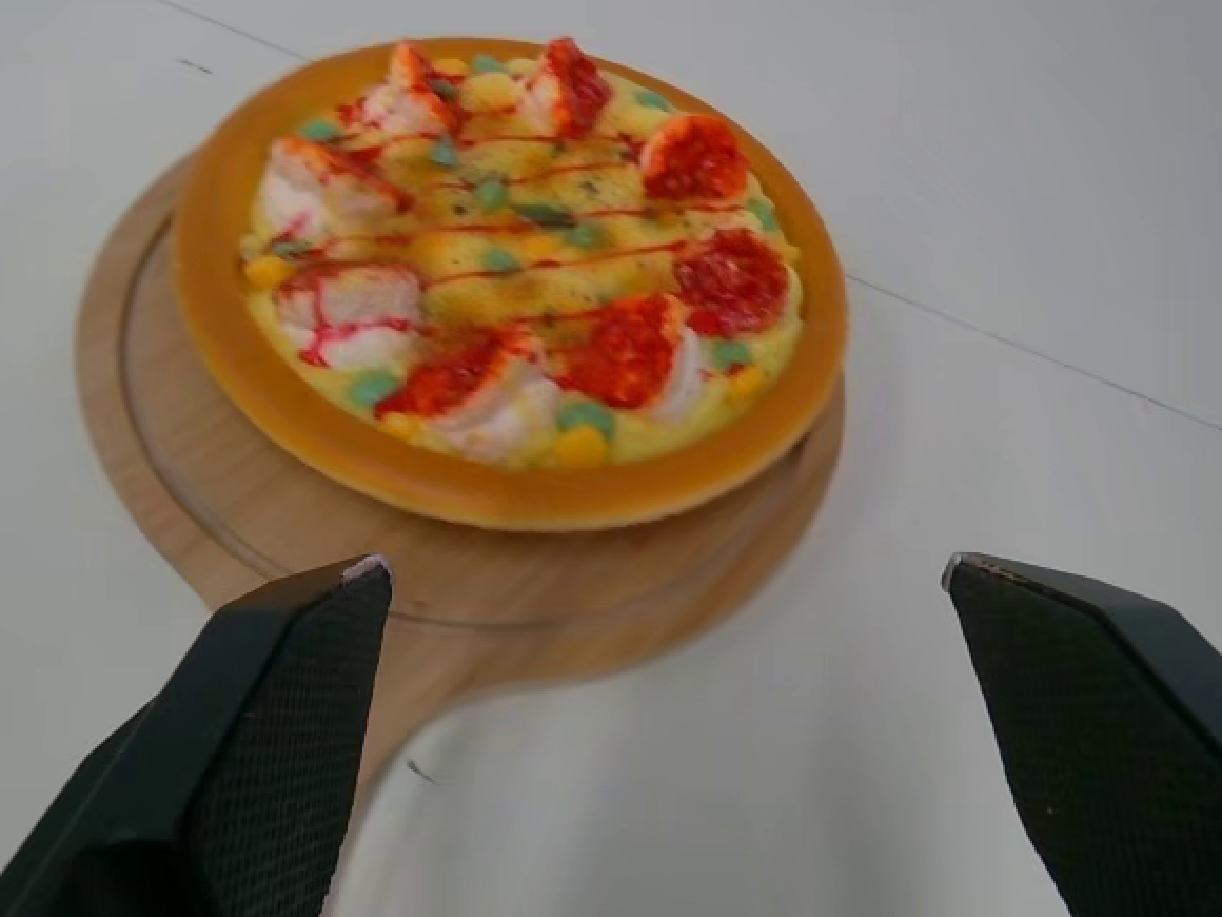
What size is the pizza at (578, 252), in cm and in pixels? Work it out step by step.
Actual span ≈ 13.8 cm
Edges: (239, 262), (795, 247)
Apparent span = √((795 − 239)² + (262 − 247)²) = 556 px
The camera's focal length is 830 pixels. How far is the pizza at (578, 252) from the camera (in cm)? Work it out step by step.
Depth = focal length × actual span / apparent span = 830 × 13.8 / 556 = 20.6 cm
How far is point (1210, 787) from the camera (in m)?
0.061
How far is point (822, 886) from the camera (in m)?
0.167
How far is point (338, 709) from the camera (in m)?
0.083
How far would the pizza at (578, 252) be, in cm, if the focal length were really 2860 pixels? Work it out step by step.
Depth = focal length × actual span / apparent span = 2860 × 13.8 / 556 = 71.0 cm
